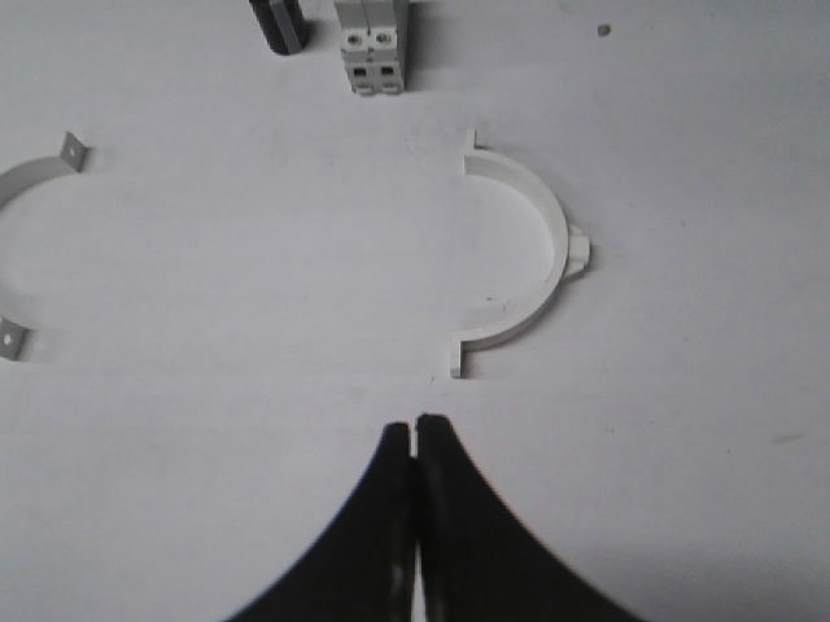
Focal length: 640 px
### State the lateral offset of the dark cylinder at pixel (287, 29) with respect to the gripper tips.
About 8.8 cm left.

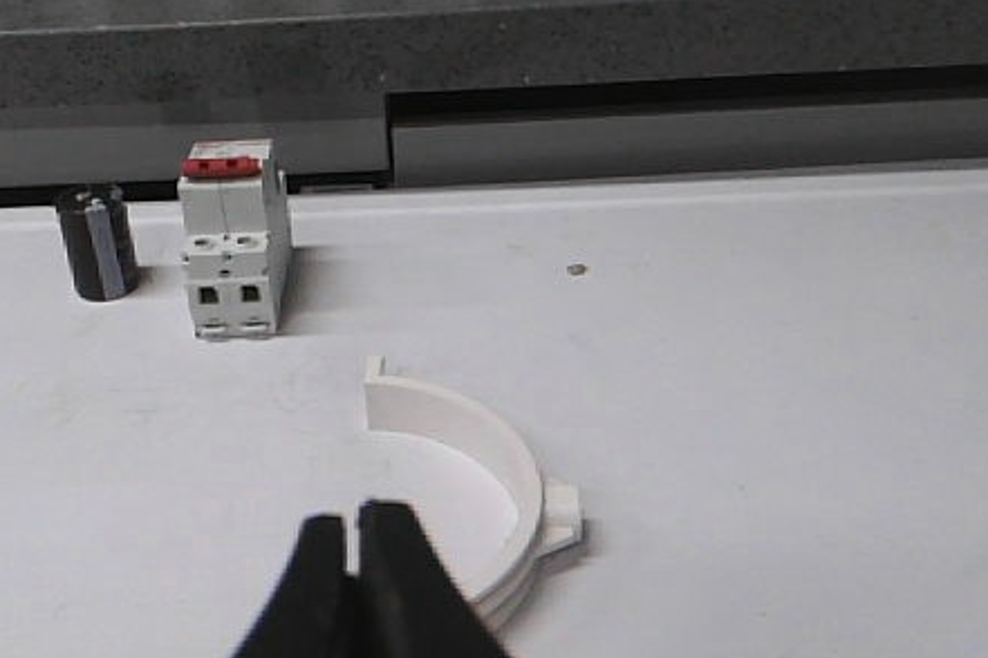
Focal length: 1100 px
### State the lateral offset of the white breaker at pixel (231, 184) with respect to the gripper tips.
About 5.2 cm left.

